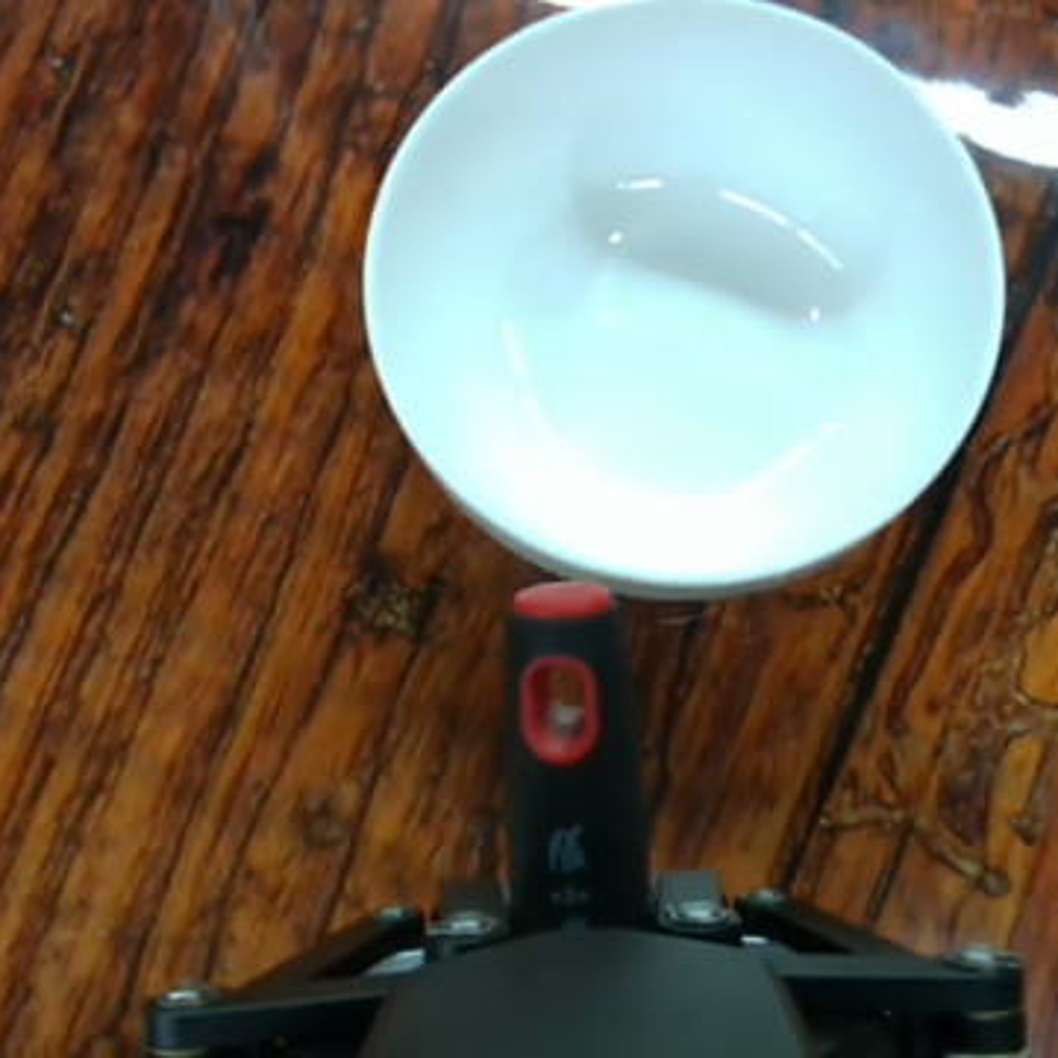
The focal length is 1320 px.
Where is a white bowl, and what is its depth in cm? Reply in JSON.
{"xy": [686, 260], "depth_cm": 38.6}
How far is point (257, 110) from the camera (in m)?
0.411
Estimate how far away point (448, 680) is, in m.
0.374
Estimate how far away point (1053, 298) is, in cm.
39.9
